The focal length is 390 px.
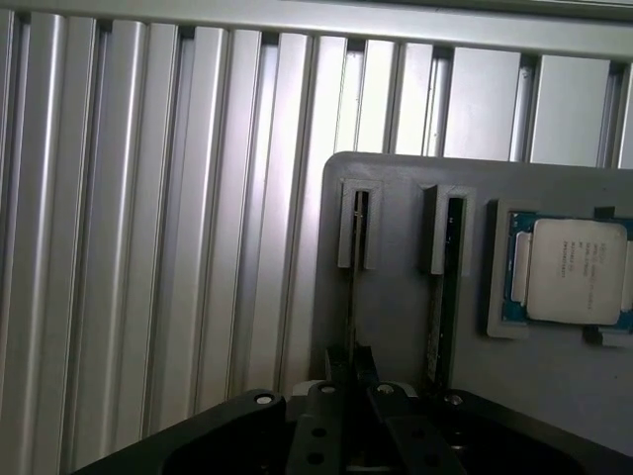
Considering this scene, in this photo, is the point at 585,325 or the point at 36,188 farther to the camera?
the point at 36,188

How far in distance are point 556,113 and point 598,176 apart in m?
0.034

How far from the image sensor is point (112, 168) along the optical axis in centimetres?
18.6

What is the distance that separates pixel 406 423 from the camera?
8.6cm

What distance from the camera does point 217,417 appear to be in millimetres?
91

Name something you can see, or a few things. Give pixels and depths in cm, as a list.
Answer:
- ram (353, 308): 16.2 cm
- grey holder (396, 296): 17.4 cm
- ribbed metal table (149, 247): 18.6 cm
- processor (572, 270): 15.7 cm

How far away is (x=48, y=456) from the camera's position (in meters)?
0.190

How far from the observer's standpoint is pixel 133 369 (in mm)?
188

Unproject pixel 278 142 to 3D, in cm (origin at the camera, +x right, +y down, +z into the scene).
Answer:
(-1.8, -4.6, 18.3)

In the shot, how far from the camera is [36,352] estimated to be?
19.0 centimetres

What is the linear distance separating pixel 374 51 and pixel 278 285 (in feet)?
0.385

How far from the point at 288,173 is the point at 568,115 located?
0.428 ft

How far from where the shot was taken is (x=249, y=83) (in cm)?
18.3

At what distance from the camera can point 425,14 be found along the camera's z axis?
0.177 metres

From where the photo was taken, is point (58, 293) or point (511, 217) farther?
point (58, 293)

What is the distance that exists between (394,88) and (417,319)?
0.106m

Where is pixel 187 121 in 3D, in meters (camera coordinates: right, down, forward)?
(-0.061, -0.058, 0.185)
